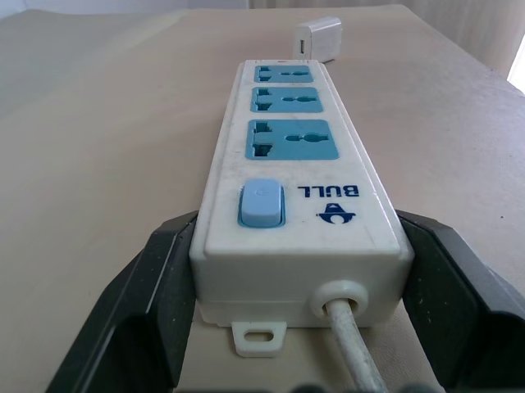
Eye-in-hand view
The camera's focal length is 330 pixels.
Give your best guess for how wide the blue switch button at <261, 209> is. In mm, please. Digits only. 12
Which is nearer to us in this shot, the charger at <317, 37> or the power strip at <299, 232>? power strip
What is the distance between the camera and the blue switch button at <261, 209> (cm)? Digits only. 8.7
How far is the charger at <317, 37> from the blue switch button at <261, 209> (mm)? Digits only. 259
